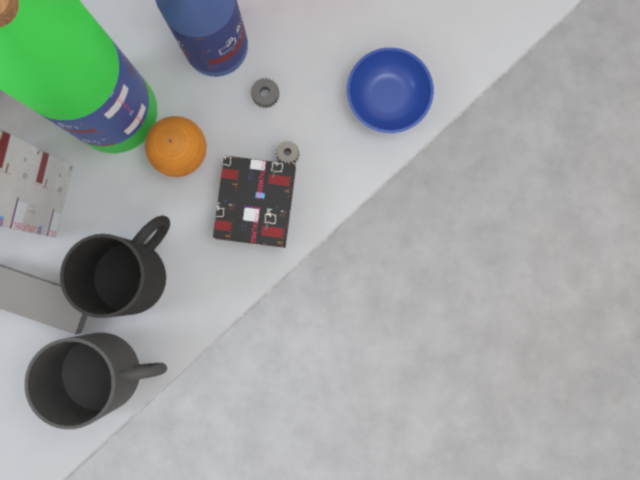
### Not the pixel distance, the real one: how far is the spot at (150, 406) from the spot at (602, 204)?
955 mm

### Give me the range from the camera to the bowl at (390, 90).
801 mm

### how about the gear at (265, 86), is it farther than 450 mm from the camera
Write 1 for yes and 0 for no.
1

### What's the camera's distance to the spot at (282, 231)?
766 mm

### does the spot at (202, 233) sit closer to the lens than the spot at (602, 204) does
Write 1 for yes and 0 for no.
1

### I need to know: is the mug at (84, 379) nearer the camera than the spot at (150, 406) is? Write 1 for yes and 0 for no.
1

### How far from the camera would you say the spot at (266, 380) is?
1514 mm

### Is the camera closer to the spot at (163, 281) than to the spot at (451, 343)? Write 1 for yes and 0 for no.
1

